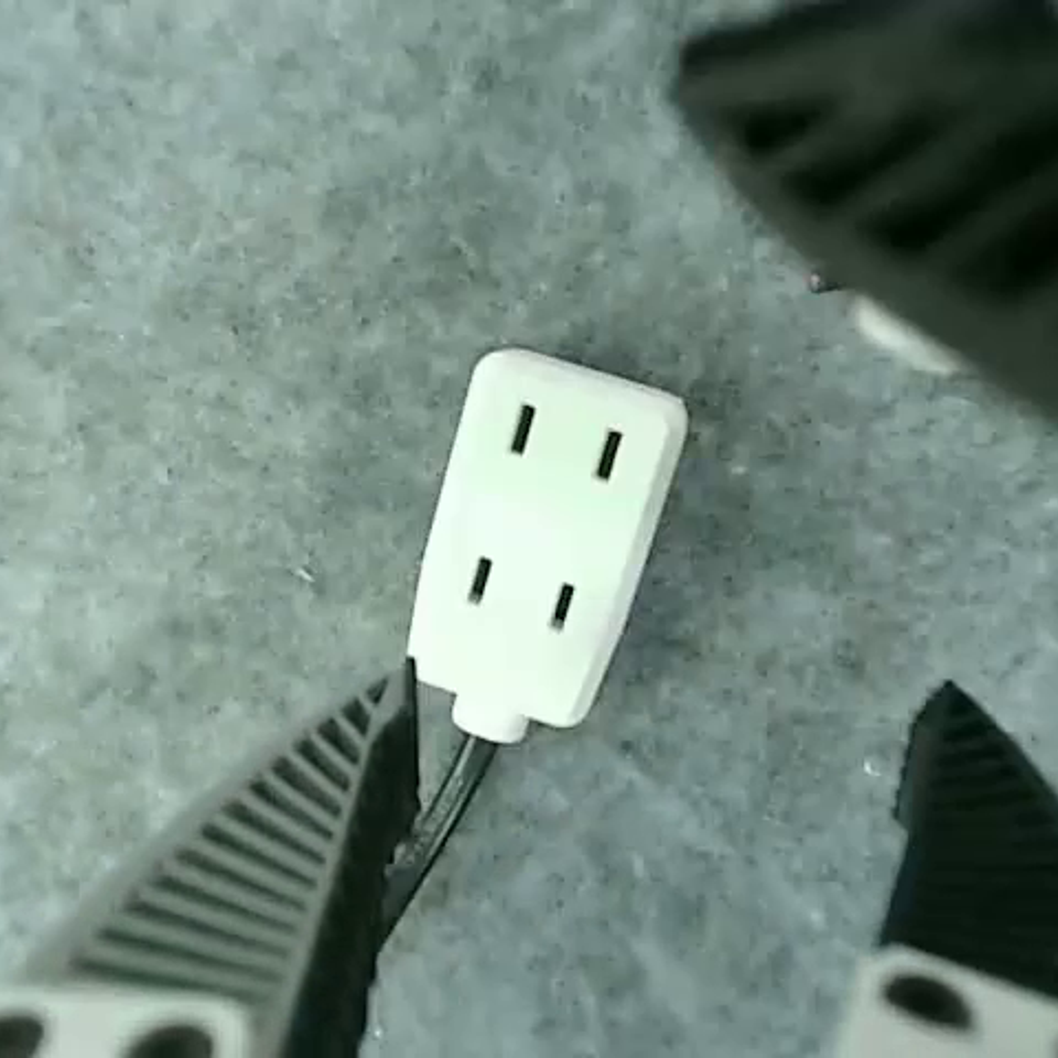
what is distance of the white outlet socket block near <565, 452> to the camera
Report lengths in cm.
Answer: 12.5 cm
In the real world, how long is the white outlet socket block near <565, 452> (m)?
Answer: 0.052 m
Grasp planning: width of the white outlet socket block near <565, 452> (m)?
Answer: 0.027 m
